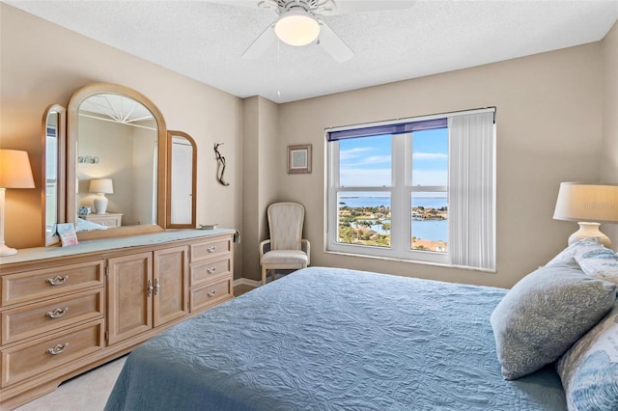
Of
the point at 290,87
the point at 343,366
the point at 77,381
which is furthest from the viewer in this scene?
the point at 290,87

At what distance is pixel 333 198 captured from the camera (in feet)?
13.2

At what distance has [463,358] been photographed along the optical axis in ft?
3.54

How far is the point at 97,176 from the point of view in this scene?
2.55 meters

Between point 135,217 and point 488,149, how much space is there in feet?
11.5

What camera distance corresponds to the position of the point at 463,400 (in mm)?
852

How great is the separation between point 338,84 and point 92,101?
2.46 meters

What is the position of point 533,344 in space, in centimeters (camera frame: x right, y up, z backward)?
(71, -44, -94)

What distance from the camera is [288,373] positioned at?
983mm

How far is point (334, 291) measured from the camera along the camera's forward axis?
1.82 meters

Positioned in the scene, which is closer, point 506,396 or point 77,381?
point 506,396

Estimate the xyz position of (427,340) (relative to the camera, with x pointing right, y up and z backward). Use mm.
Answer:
(485, -552, -1220)

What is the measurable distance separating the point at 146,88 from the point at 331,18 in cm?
194

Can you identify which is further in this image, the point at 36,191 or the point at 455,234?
the point at 455,234

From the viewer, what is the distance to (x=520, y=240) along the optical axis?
2855mm

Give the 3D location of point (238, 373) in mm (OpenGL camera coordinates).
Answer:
(-233, -553, -977)

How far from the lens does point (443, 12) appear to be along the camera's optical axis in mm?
2129

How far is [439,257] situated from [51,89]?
389 cm

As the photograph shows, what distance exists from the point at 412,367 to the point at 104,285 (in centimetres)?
215

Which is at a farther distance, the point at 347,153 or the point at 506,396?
the point at 347,153

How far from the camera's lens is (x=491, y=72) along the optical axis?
2947mm

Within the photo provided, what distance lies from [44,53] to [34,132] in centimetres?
62

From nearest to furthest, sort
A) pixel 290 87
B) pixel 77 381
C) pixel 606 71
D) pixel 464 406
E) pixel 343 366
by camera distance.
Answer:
pixel 464 406 < pixel 343 366 < pixel 77 381 < pixel 606 71 < pixel 290 87
